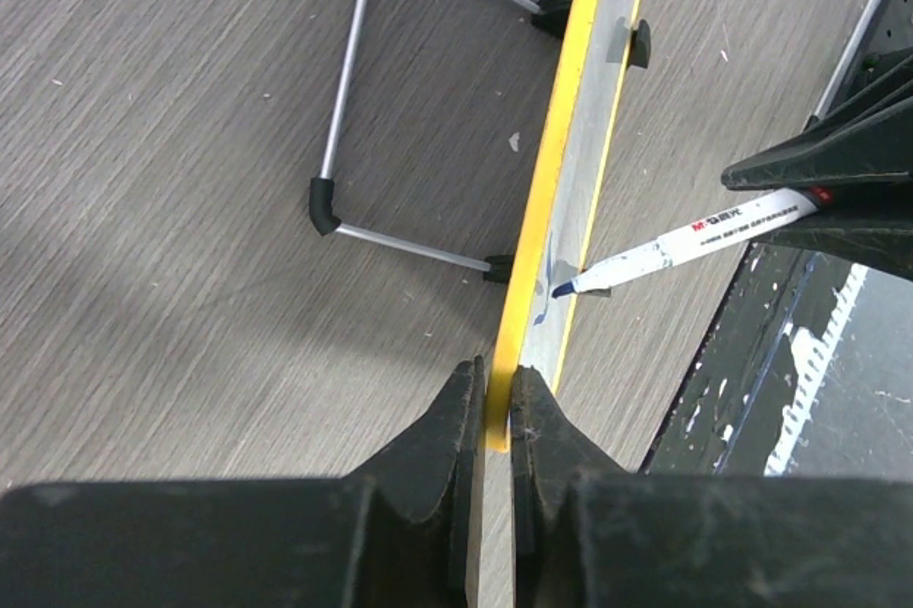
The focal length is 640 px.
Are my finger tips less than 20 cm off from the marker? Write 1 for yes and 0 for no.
1
